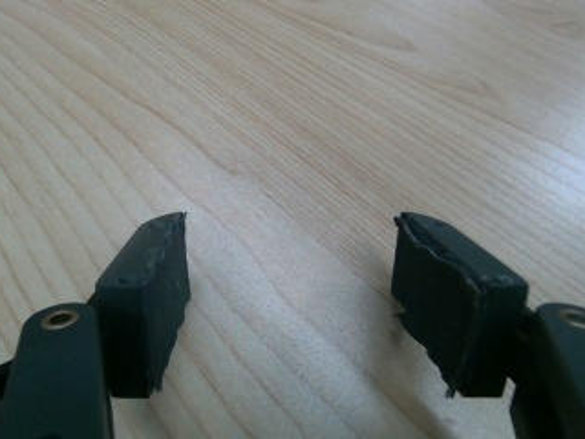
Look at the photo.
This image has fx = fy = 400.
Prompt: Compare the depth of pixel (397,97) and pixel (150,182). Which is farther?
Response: Pixel (397,97)

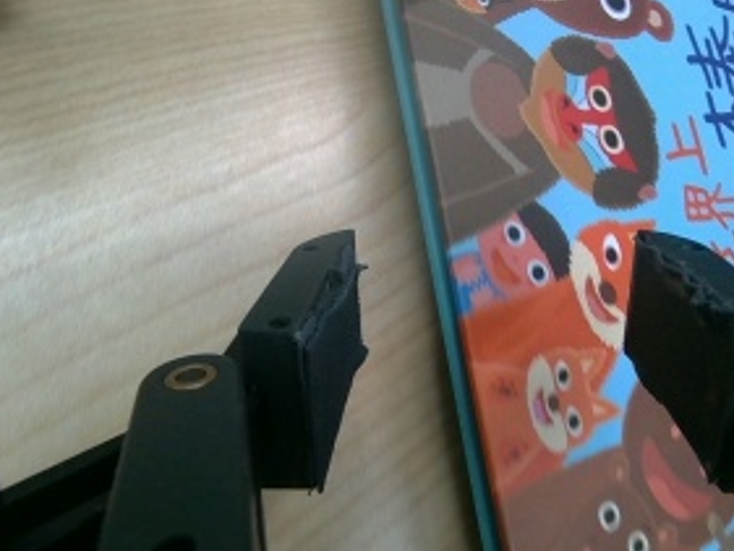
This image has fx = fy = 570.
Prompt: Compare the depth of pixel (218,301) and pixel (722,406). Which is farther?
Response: Pixel (218,301)

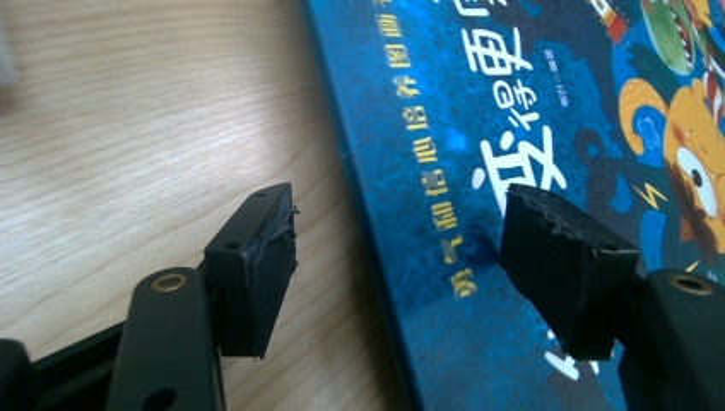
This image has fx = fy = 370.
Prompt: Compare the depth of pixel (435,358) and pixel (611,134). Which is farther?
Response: Pixel (611,134)

